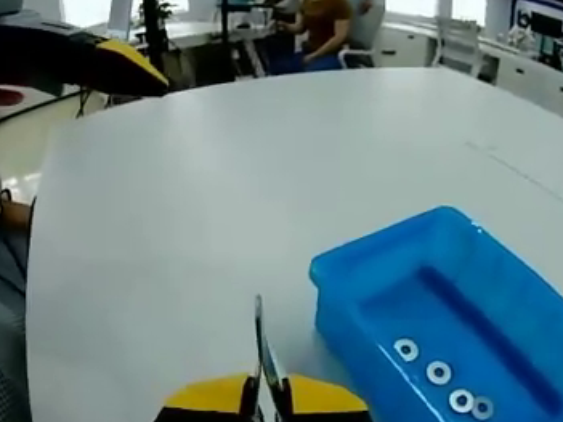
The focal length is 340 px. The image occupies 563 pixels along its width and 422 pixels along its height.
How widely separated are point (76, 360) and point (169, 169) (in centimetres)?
24.2

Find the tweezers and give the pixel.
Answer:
(260, 363)

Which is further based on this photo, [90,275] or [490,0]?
[490,0]

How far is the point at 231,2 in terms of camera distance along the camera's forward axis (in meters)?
1.61

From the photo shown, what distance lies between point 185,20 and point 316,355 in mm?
4492

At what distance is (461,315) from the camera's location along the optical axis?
0.661 feet

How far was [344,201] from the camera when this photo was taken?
318mm

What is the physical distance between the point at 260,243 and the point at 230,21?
2263 millimetres

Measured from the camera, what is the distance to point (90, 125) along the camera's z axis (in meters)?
0.50

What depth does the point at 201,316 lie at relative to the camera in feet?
0.68

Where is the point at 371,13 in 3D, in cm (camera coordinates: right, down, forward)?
(62.8, -134.0, 197.7)

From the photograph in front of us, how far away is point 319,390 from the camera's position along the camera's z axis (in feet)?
0.30

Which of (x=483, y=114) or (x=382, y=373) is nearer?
(x=382, y=373)

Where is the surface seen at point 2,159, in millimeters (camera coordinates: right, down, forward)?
(-2435, -451, 2206)

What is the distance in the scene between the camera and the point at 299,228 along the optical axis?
284mm

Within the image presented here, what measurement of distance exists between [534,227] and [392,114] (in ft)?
1.02

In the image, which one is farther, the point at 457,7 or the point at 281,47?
the point at 457,7

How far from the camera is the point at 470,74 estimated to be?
2307 mm
